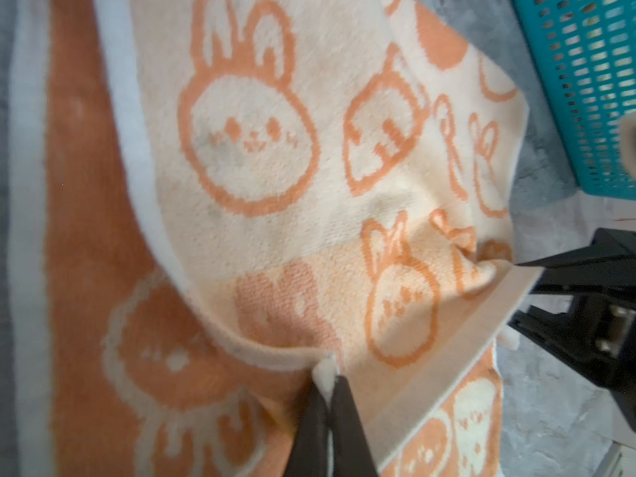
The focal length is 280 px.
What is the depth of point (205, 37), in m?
0.082
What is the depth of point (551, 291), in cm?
15.5
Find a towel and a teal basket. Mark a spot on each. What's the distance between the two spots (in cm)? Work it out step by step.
Towel: at (265, 135), depth ≈ 9.3 cm
Teal basket: at (622, 35), depth ≈ 21.8 cm
Offset across the image ≈ 27.3 cm
Depth offset = 21.8 - 9.3 = 12.5 cm
Total distance = sqrt(offset across the image^2 + depth offset^2) = sqrt(27.3^2 + 12.5^2) = 30.0 cm
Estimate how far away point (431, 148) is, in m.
0.140
